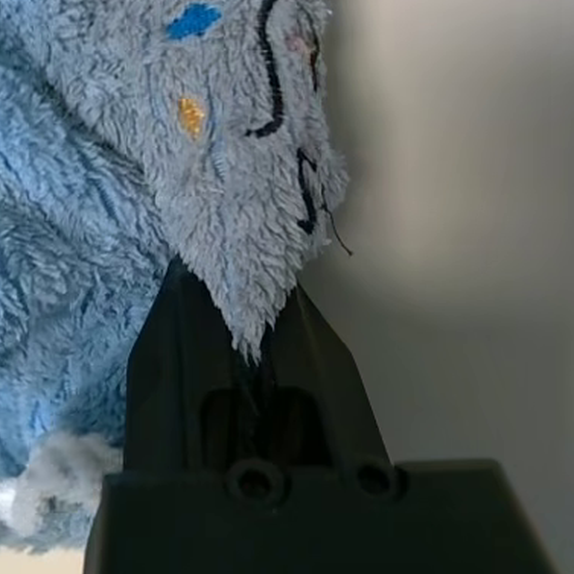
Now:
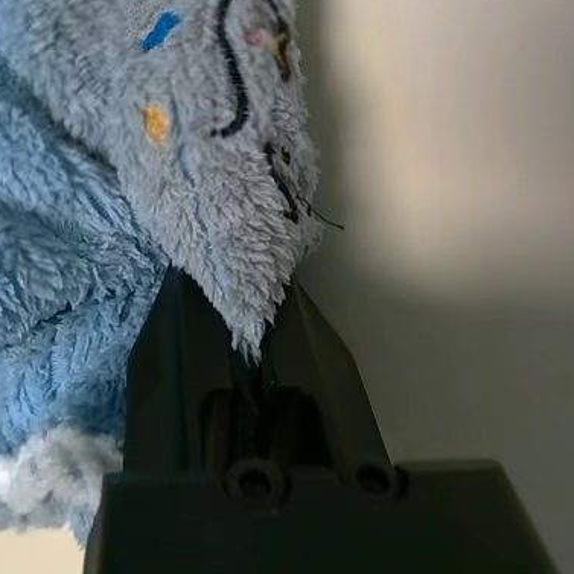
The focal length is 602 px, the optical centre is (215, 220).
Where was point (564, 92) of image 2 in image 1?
[551, 134]
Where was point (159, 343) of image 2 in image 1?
on the gripper
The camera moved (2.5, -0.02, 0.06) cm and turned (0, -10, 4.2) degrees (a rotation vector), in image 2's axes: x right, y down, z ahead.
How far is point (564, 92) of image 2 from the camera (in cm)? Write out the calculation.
Same point in image 1: (551, 134)
Lens distortion: small
Without the rotation = (551, 134) rotated by (0, 10, -4.2) degrees = (697, 92)
Shift in x = 697 − 564 = 133 px
Pixels from centre = 697 − 215 = 482 px
Depth = (focal length × move right − pixels from centre × move ahead) ÷ shift = (602 × 2.5 − 482 × 0.06) ÷ 133 = (1505 − 28.92) ÷ 133 = 1476.08 ÷ 133 = 11.1 cm
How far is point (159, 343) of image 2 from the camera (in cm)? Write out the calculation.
Same point in image 1: it moves with the camera, so can't triangulate
Depth by eye ≈ 9.2 cm
